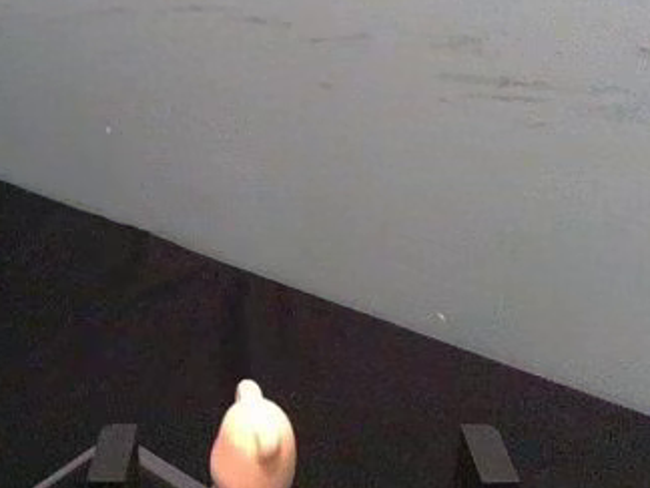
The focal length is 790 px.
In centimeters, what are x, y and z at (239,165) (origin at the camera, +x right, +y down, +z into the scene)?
(-5.8, -5.3, 53.3)

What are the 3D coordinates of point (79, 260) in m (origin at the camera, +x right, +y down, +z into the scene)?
(-0.178, 0.012, 0.562)

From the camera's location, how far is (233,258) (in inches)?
22.42

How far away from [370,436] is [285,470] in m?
0.256

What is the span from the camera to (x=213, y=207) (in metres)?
0.563

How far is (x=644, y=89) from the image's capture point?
371 mm

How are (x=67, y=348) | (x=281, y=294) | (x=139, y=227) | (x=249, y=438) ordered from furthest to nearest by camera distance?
(x=139, y=227) > (x=281, y=294) > (x=67, y=348) > (x=249, y=438)

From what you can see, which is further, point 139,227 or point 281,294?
point 139,227

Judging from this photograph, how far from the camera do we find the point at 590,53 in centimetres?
37.9

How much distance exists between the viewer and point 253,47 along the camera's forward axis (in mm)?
489

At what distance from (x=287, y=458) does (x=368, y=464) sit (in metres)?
0.243

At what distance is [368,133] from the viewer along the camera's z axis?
466 millimetres

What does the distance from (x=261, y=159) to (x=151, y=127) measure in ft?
0.338

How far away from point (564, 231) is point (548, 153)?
4.2 centimetres

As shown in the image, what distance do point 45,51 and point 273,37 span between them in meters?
0.234

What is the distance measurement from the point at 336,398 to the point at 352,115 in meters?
0.163

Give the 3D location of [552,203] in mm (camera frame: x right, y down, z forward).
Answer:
(117, -21, 418)

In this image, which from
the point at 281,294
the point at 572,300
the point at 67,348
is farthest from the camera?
the point at 281,294

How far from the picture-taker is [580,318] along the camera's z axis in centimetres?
43.5

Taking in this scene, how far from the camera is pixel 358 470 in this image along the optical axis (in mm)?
384

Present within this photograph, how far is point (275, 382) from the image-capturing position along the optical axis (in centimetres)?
44.0

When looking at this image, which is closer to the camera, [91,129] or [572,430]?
[572,430]

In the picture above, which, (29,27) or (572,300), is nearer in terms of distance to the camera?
(572,300)
